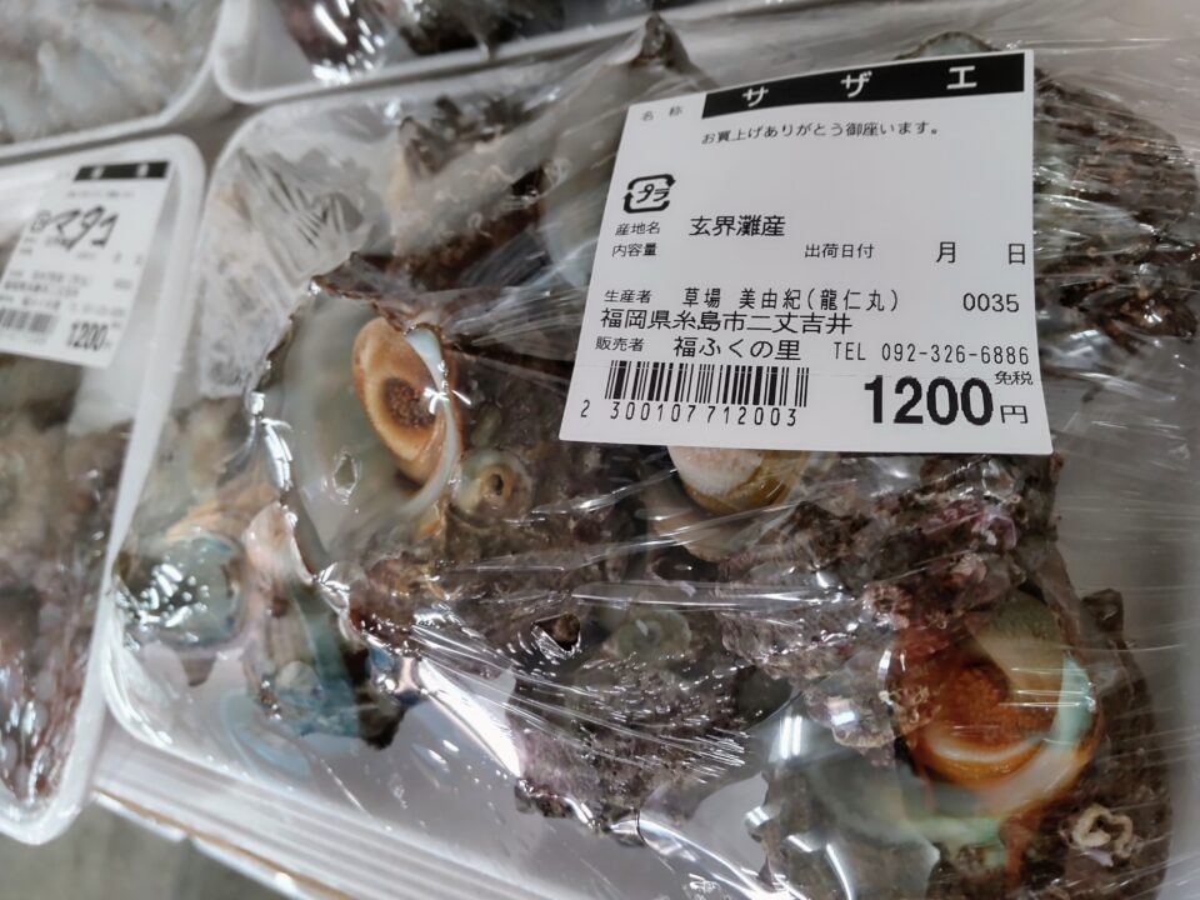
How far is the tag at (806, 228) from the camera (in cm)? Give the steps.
Edges: (590, 274), (1035, 274)
True span: about 5.7 cm
Apparent span = 1035 - 590 = 445 px
Focal length: about 830 px
Depth = focal length * true span / apparent span = 830 * 5.7 / 445 = 10.6 cm
